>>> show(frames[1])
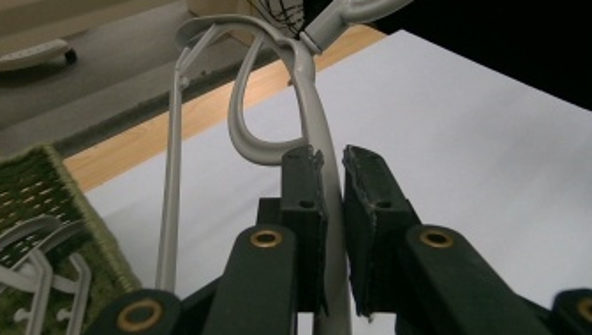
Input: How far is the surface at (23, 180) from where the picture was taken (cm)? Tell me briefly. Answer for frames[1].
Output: The surface at (23, 180) sits 33.3 cm from the camera.
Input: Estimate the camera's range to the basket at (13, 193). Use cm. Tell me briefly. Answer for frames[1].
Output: The depth of the basket at (13, 193) is 33.4 cm.
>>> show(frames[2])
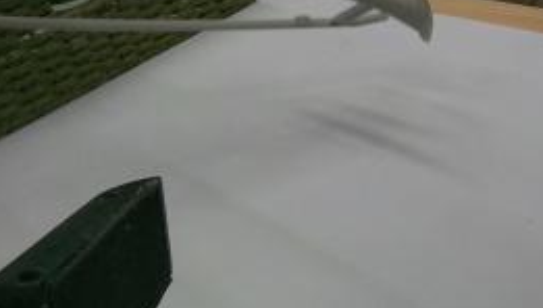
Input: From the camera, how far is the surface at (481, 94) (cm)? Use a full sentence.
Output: The distance from the camera to the surface at (481, 94) comes out to 33.7 cm.
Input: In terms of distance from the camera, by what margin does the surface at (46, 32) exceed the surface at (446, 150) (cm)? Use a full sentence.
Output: Subtracting the depth of the surface at (446, 150) from that of the surface at (46, 32) gives 13.5 cm.
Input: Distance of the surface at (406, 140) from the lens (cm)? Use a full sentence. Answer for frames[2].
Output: The picture puts the surface at (406, 140) at a depth of 31.6 cm.
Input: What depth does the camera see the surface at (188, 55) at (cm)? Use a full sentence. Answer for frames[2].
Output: The camera is separated from the surface at (188, 55) by 49.9 cm.
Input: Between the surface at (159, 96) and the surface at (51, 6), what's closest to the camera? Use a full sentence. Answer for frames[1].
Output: Between the surface at (159, 96) and the surface at (51, 6), the one closer to the camera is the surface at (51, 6).
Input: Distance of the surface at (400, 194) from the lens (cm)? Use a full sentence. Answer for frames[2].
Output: Seen from the camera, the surface at (400, 194) lies at a depth of 27.8 cm.
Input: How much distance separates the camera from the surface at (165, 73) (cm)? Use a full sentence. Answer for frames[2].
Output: The camera sees the surface at (165, 73) at a depth of 47.5 cm.
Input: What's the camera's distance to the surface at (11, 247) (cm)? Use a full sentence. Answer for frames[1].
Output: The picture puts the surface at (11, 247) at a depth of 35.9 cm.
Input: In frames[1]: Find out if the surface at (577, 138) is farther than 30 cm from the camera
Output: yes
